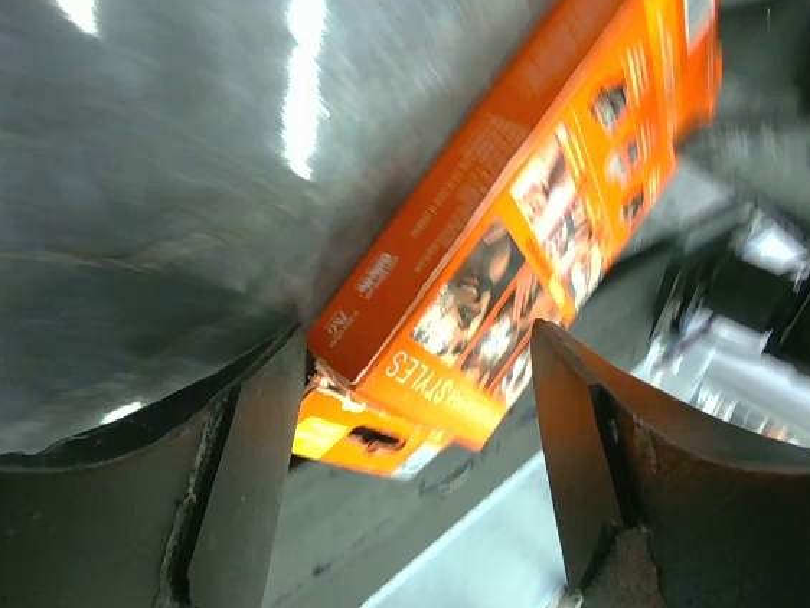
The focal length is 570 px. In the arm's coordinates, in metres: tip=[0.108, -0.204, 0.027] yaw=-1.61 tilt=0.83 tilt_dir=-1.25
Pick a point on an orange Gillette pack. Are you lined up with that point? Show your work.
Orange Gillette pack: pixel (505, 239)
Spot straight below the gripper: (415, 334)
Offset right in the image ≈ 0.033 m
Offset up in the image ≈ 0.015 m
Image right, in the arm's axes = (cos(yaw), sin(yaw)) = (cos(-1.61), sin(-1.61)) = (-0.039, -0.999)
Image up, in the arm's axes = (-sin(yaw), cos(yaw)) = (0.999, -0.039)
Move = offset right × image right + offset up × image up = 0.033 × (-0.039, -0.999) + 0.015 × (0.999, -0.039) = (0.014, -0.034) m
Goal = tip + move = (0.108, -0.204) + (0.014, -0.034) = (0.122, -0.238) m
Distance to move = √(0.014² + (-0.034)²) = 0.037 m
Lined up (within 0.02 m)? 0.037 ≥ 0.02, so no
